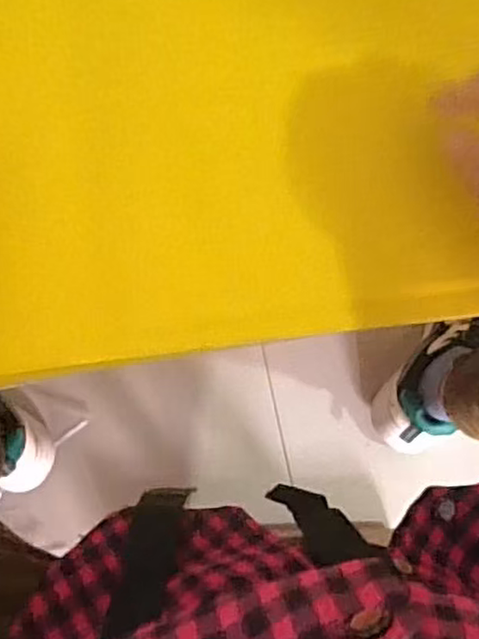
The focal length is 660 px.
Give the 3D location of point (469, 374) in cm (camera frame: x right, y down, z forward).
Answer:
(21.7, 5.4, 63.2)

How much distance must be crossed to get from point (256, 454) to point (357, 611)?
1.981ft

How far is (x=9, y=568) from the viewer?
39.3cm

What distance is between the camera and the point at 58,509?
0.751m

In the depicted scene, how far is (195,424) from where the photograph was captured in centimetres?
79.6

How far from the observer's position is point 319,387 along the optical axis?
2.673 feet

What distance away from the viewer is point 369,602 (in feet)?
0.714

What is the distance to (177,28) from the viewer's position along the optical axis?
0.374 m

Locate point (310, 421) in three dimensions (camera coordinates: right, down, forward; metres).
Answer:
(0.086, 0.127, 0.816)

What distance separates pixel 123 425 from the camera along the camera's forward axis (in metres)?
0.775

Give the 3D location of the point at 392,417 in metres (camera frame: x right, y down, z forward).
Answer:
(0.181, 0.119, 0.793)

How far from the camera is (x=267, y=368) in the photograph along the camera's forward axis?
813 mm

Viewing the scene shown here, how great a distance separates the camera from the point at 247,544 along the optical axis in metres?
0.377

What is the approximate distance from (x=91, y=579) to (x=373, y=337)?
513 millimetres

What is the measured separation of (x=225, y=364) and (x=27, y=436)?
0.792 ft
